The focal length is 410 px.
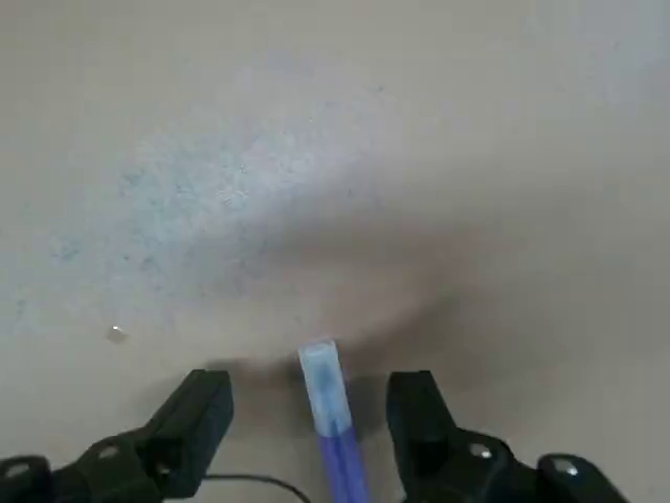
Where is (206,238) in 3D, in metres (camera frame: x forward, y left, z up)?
(0.165, 0.054, 0.007)

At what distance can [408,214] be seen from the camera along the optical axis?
6.47 inches

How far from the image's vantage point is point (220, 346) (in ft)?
0.56

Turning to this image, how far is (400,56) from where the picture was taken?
0.16m

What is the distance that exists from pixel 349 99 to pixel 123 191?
0.322 ft

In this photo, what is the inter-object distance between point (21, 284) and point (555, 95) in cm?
23.1

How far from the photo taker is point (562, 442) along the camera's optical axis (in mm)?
175

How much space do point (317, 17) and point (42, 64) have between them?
110 millimetres

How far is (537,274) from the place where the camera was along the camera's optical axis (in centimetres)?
16.7

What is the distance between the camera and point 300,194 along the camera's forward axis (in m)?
0.16

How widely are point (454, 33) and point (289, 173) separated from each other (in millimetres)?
85

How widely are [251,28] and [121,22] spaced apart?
51mm

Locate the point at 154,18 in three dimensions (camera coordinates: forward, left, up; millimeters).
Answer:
(156, 72, 92)

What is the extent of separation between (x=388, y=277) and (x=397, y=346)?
3.0cm

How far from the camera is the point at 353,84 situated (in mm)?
159

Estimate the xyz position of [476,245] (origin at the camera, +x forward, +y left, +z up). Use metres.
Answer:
(0.166, -0.057, 0.004)

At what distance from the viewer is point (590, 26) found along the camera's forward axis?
158mm

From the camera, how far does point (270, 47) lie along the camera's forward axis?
157 mm
